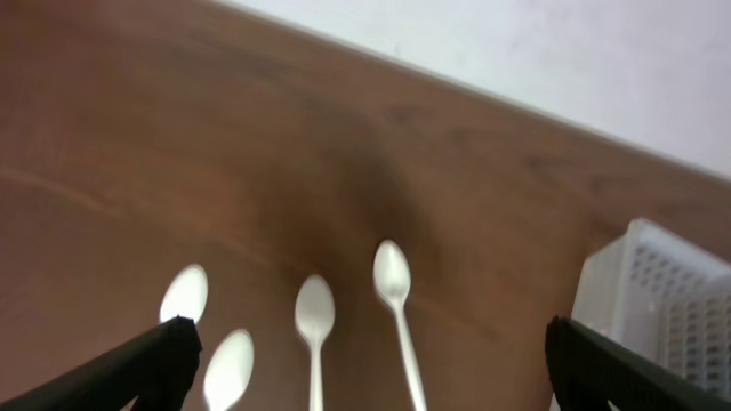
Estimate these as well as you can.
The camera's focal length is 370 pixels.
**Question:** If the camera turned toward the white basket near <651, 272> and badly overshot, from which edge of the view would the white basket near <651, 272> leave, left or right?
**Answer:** left

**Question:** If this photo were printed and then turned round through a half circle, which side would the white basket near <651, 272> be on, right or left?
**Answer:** left

